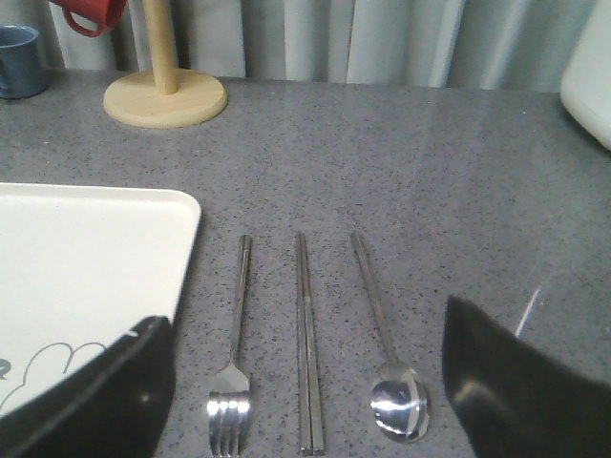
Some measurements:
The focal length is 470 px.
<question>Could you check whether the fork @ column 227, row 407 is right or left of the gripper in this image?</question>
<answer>left</answer>
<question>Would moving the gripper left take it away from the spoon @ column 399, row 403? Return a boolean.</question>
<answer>true</answer>
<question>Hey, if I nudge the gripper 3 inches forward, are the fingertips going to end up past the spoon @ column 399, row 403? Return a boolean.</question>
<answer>false</answer>
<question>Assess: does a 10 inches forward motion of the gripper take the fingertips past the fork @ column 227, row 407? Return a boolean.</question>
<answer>true</answer>
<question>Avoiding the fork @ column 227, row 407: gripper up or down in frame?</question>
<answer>up</answer>
